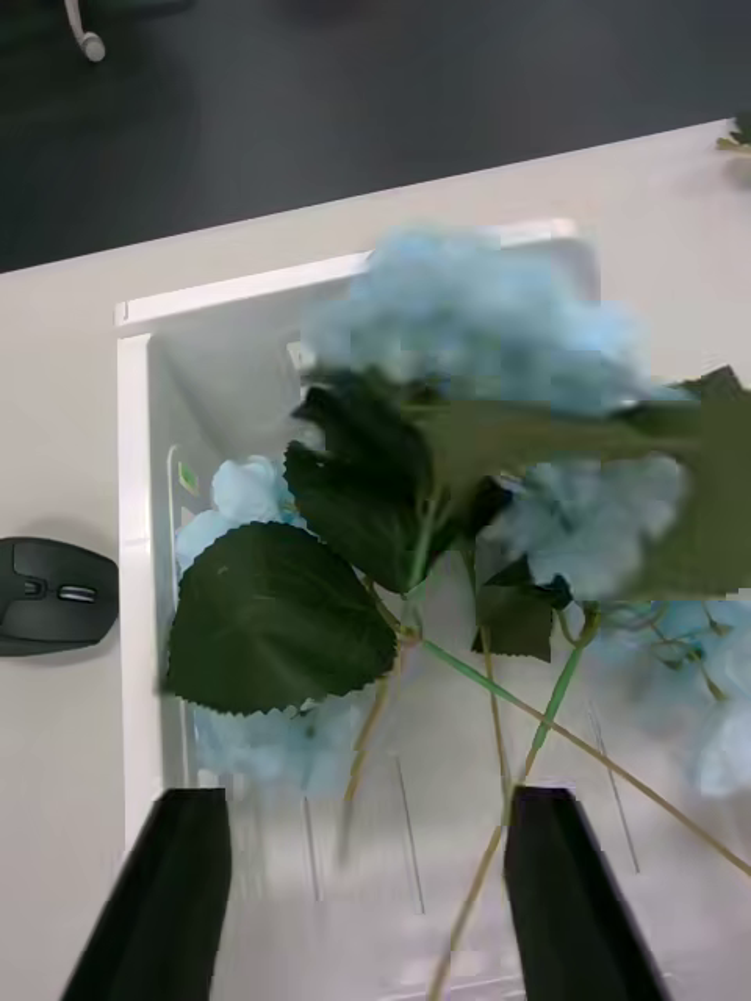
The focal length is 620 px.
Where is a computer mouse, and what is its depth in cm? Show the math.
Pixel: (57, 595)
Edges: (59, 541), (59, 651)
Apparent span = 651 - 541 = 110 px
Physical span ≈ 6.5 cm
Distance from the camera = focal length * physical span / apparent span = 620 * 6.5 / 110 = 36.6 cm
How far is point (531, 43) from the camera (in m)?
1.668
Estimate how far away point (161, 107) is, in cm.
166.9
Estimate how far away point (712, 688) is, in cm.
30.1
